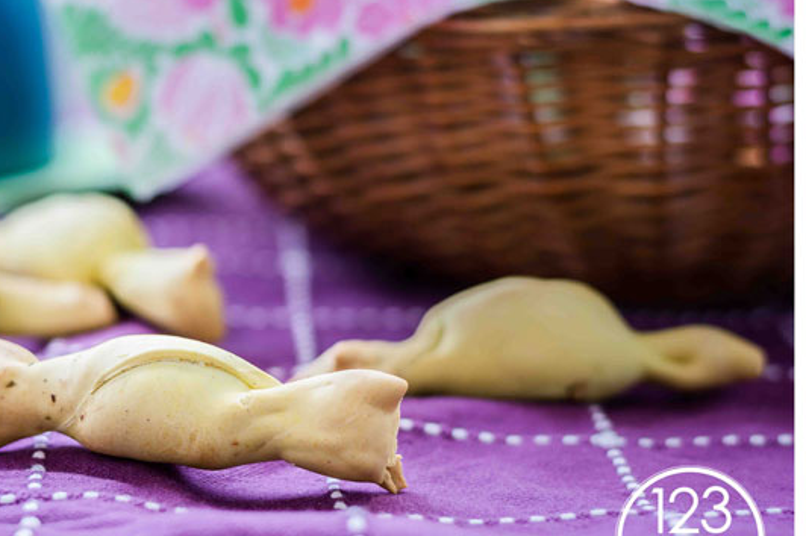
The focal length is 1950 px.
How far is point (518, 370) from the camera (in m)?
0.54
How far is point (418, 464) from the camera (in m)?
0.51
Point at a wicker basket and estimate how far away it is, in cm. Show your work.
Position in the image: (556, 152)
Endpoints: (252, 143), (788, 161)
Size in the image = √((788 − 252)² + (161 − 143)²) = 536 px
Physical size ≈ 16.3 cm
Distance from the camera = focal length × physical size / size in the image = 1950 × 16.3 / 536 = 59.3 cm
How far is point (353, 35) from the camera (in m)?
0.59
